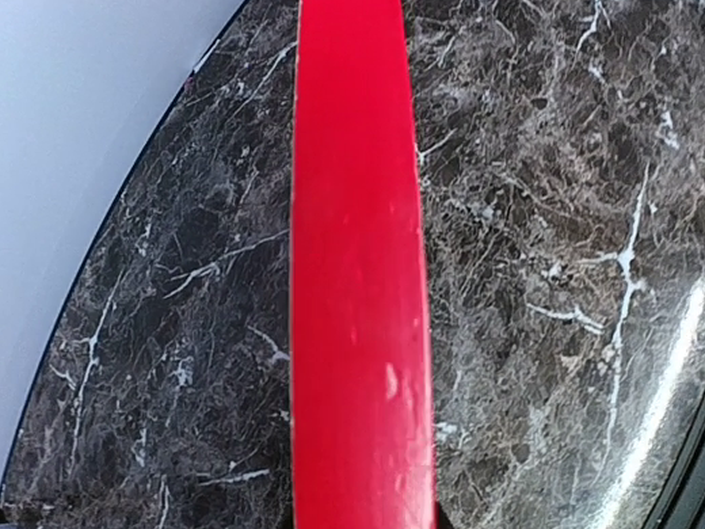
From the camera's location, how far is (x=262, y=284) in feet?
1.530

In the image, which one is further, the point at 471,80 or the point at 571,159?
the point at 471,80

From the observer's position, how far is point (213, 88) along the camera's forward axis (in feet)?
1.912

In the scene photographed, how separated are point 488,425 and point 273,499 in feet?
0.693

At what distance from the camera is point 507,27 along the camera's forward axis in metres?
0.465

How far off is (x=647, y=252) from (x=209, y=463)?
46.3 centimetres

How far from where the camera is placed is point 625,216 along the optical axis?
36.8 cm

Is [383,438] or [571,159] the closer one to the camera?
[383,438]

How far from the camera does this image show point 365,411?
69 mm

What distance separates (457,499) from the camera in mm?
347

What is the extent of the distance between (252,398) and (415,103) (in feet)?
1.131

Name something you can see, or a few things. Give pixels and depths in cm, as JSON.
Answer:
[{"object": "red rail", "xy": [354, 290], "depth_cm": 7.3}]

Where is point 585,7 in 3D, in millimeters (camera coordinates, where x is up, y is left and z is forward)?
(303, -271, 442)

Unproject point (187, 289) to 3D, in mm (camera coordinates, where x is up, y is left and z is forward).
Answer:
(-27, 183, 496)

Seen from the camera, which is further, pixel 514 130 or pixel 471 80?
pixel 471 80

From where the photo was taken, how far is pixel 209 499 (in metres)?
0.416

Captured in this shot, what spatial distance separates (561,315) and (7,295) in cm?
65.3

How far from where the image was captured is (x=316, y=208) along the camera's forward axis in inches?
3.07
